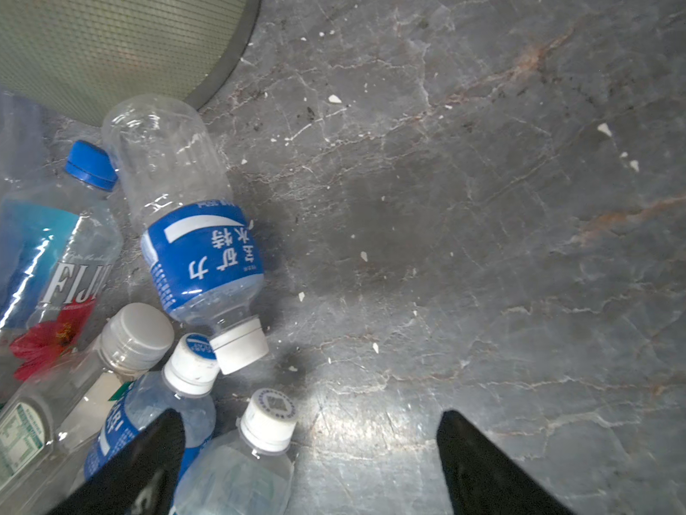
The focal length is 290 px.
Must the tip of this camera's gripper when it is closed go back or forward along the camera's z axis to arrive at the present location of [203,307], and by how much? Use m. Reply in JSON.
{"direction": "forward", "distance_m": 0.056}

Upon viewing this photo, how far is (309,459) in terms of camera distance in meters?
0.195

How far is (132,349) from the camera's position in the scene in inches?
6.58

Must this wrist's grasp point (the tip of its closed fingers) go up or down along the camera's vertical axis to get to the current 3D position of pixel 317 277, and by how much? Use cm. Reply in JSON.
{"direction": "up", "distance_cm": 3.8}

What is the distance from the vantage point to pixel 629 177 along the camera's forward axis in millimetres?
181

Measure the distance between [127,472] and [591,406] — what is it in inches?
8.77

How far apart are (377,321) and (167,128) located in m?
0.170

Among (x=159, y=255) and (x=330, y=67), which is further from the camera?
(x=330, y=67)

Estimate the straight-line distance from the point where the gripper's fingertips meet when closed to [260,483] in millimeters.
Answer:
95

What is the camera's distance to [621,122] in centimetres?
18.2

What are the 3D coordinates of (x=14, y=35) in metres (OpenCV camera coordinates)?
(-0.164, -0.105, 0.127)

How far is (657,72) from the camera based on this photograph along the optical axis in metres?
0.181

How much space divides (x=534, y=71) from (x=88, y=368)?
329 millimetres

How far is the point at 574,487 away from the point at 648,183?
6.44 inches

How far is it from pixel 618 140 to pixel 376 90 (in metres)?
0.141

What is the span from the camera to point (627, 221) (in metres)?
0.180

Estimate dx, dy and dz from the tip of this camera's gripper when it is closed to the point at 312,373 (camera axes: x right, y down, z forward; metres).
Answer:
(-0.010, 0.024, 0.104)

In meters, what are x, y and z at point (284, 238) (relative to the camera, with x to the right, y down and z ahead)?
(-0.044, -0.013, 0.203)

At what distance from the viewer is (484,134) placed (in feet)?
0.624

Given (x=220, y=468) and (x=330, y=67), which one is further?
(x=330, y=67)

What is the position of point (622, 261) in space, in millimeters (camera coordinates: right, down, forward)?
(154, 2, 179)

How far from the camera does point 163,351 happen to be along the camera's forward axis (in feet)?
0.597

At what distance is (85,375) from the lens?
0.557 feet

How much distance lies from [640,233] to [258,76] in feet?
0.840
